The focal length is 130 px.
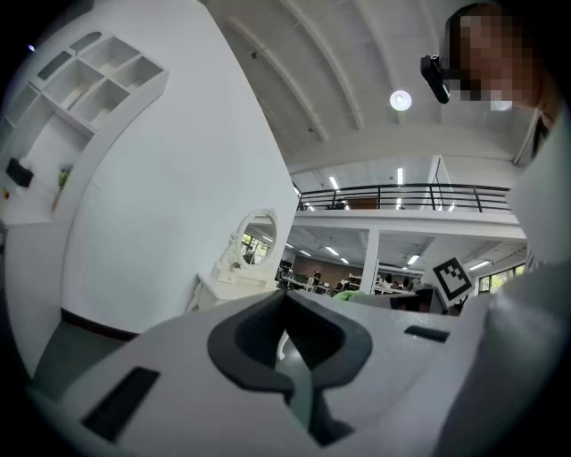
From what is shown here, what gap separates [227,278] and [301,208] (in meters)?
4.044

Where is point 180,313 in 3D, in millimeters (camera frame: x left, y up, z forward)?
(849, -721, 816)

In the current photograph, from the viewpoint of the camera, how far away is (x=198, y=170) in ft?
3.075

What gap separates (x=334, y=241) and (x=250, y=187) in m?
4.585

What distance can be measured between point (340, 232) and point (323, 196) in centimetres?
133.8

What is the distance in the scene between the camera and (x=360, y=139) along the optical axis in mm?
4000

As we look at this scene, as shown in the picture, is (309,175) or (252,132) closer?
(252,132)

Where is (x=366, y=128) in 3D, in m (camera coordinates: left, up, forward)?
(-3.053, 3.627, 3.913)

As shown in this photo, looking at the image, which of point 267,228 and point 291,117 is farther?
point 291,117

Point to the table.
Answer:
(223, 286)

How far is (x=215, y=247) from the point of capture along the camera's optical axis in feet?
3.575

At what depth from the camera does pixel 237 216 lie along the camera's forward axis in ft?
4.117

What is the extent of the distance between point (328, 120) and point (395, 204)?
3.702m

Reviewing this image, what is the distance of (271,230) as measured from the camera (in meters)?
1.648

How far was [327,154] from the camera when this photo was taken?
4645mm

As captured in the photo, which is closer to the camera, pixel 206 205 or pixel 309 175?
pixel 206 205

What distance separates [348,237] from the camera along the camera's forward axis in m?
4.452

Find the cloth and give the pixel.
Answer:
[348, 294]

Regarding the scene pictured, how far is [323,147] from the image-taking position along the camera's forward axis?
4.819 meters
